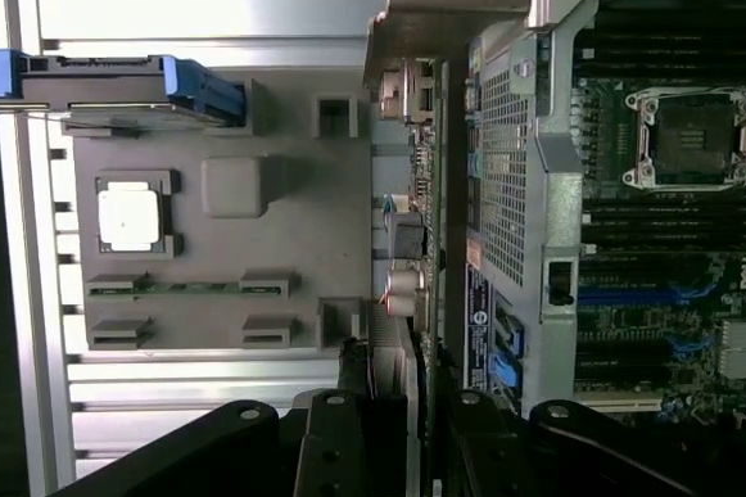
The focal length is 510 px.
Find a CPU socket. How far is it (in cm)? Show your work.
Position in the image: (695, 130)
Endpoints: (688, 189), (691, 88)
Size in the image = √((691 − 688)² + (189 − 88)²) = 101 px
Actual size ≈ 7.3 cm
Depth = focal length × actual size / size in the image = 510 × 7.3 / 101 = 36.9 cm
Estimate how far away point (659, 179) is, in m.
0.37
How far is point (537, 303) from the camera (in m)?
0.23
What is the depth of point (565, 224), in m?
0.22
